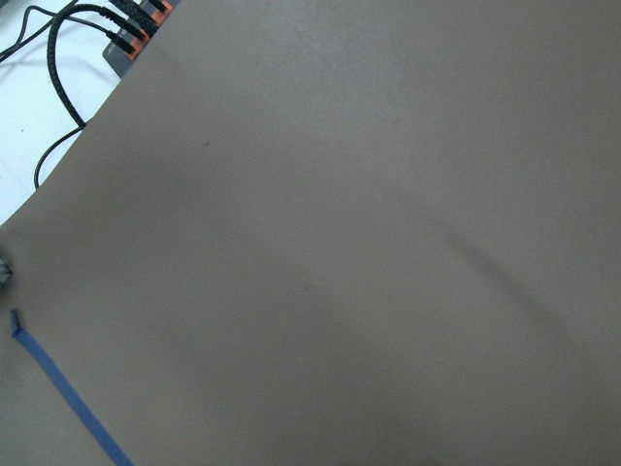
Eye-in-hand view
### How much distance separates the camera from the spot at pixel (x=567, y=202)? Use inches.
The depth is 9.0 inches.

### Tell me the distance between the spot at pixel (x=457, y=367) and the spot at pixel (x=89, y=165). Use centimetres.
roughly 26.4 centimetres

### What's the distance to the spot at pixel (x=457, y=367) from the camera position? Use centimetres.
That's 23.6 centimetres.

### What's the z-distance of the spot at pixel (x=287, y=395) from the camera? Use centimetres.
Maybe 26.0 centimetres.

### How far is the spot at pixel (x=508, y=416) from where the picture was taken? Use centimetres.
22.8 centimetres from the camera.

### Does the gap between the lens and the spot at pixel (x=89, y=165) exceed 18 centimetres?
yes

